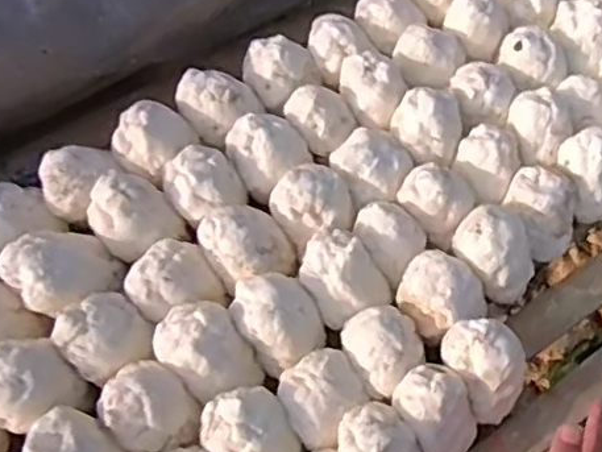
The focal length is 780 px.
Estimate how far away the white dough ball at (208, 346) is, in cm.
65.5
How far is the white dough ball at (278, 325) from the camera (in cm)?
67.4
